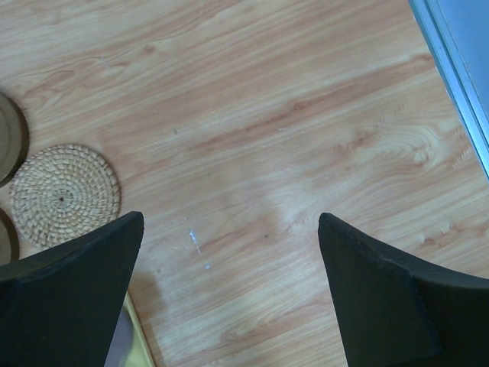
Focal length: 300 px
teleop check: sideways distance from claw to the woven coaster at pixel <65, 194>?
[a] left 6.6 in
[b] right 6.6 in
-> [a]
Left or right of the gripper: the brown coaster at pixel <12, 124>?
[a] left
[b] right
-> [a]
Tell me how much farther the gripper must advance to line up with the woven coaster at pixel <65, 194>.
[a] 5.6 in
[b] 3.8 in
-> [b]
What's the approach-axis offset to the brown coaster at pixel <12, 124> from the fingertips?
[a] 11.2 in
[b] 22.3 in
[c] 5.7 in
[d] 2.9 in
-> [c]
